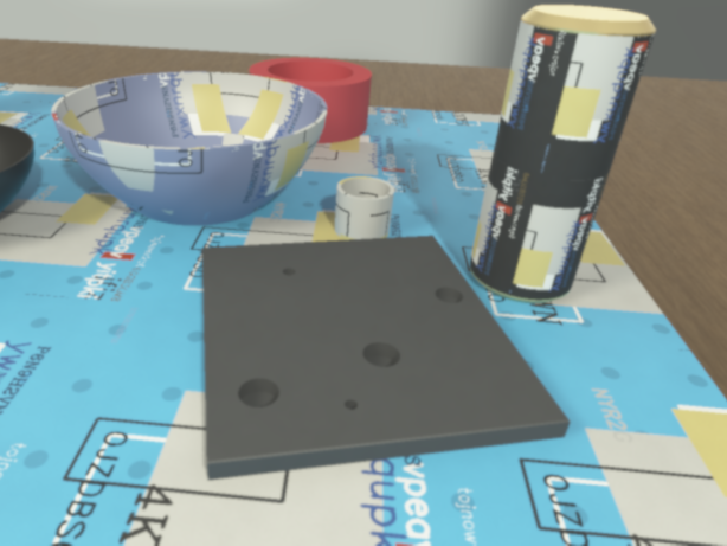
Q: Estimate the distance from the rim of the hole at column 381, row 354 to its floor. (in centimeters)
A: 0.7 cm
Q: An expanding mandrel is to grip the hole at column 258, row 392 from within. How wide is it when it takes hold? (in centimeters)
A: 1.6 cm
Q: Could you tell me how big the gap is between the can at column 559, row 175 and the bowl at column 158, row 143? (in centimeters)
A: 10.1 cm
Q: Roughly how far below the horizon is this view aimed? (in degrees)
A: 32 deg
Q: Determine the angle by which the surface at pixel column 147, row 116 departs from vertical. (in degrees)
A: 29 deg
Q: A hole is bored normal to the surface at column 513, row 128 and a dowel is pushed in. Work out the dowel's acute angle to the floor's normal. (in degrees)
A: 90 deg
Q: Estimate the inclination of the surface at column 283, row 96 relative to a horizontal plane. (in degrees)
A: 76 deg
